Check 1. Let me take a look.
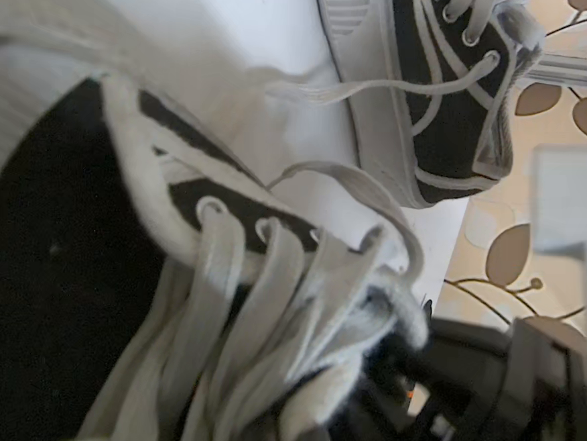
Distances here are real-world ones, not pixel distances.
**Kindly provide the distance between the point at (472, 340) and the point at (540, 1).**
Approximately 68.5 cm.

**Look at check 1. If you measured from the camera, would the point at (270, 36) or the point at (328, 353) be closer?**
The point at (328, 353).

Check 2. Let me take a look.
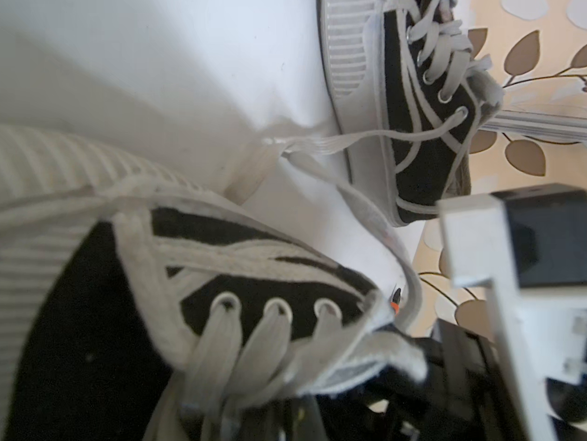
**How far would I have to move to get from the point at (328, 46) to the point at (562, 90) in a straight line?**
Approximately 71.7 cm.

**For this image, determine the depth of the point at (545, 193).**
Approximately 13.1 cm.

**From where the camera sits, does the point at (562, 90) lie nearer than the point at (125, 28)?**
No.

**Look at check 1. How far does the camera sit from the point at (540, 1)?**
Approximately 67.0 cm.

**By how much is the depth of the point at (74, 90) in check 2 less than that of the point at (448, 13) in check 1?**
12.7 cm.

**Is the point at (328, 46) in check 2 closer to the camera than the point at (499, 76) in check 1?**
Yes.

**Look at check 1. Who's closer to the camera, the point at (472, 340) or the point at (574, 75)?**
The point at (472, 340).

